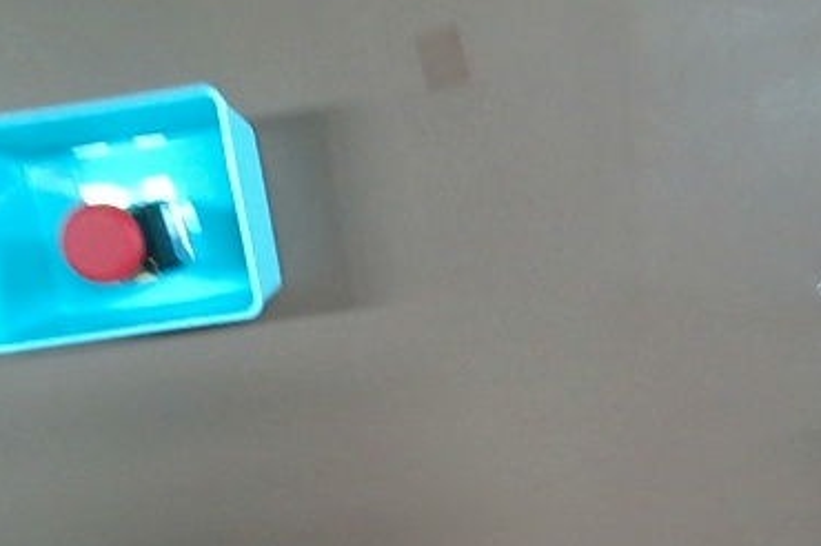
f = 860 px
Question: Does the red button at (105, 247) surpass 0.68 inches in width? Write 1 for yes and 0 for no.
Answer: 1

